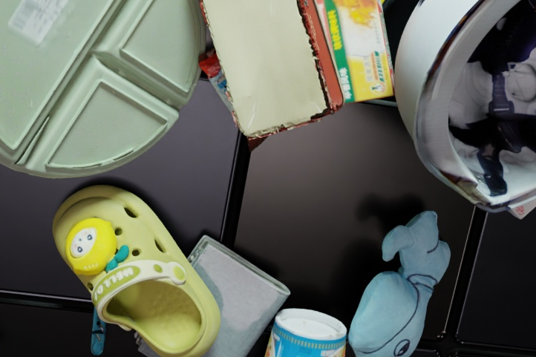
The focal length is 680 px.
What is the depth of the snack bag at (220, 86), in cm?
62.7
